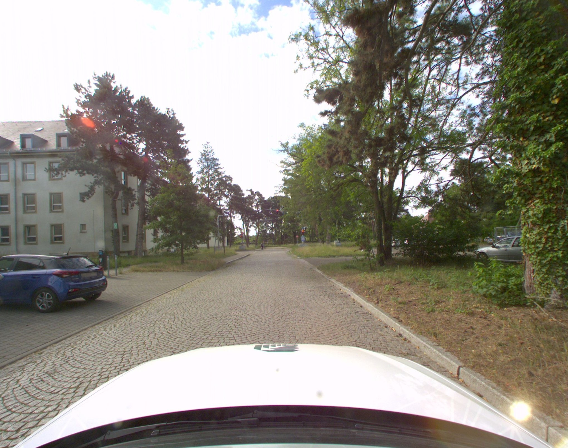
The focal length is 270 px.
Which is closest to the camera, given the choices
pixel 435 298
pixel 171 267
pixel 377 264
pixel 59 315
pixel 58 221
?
pixel 435 298

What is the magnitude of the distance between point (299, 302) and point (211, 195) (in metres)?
55.6

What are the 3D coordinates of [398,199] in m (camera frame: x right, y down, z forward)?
(6.06, -1.27, 14.89)

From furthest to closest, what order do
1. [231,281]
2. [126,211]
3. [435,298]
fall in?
[126,211], [231,281], [435,298]

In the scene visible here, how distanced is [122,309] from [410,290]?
24.1 ft

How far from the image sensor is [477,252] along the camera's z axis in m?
12.1

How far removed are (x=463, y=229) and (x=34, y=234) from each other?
135ft

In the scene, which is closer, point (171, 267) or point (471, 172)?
point (471, 172)

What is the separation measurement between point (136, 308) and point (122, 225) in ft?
97.9

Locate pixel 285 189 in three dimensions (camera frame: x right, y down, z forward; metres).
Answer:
(0.02, -1.81, 14.68)

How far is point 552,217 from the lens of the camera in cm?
427

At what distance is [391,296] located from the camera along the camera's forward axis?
603 centimetres

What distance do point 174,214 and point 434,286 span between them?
674 inches

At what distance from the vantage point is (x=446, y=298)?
5021mm

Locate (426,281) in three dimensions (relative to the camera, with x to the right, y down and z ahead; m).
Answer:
(3.78, 1.53, 7.27)

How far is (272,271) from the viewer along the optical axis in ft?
46.9

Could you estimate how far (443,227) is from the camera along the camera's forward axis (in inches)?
520

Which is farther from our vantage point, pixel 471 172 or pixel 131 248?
pixel 131 248

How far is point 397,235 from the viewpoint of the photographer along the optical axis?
14.5 m

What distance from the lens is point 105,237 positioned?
28.9m

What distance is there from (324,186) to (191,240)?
974 cm

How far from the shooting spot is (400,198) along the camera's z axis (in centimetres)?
1489
